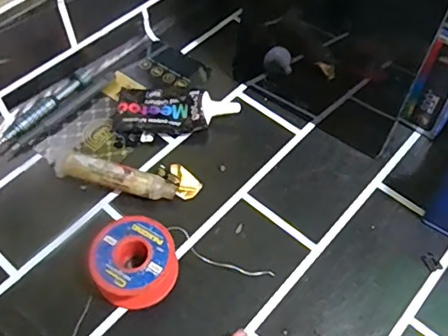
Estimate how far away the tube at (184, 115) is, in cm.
42.2
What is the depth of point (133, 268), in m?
0.325
